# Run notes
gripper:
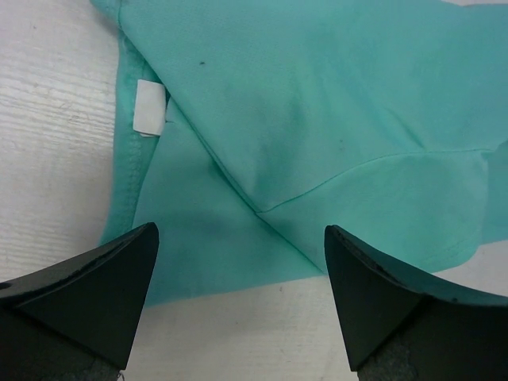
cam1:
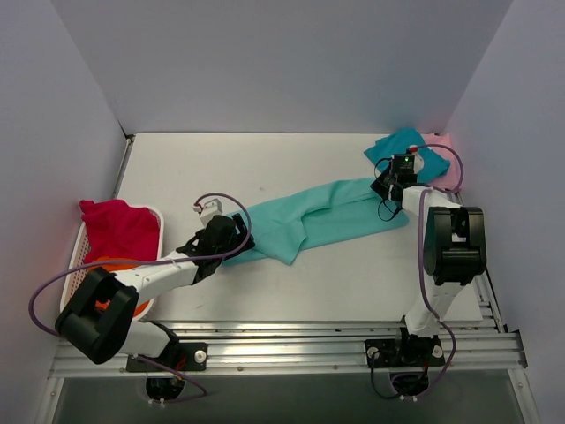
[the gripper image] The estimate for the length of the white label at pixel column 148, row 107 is 2.8 cm.
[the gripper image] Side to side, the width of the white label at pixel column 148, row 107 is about 1.6 cm.
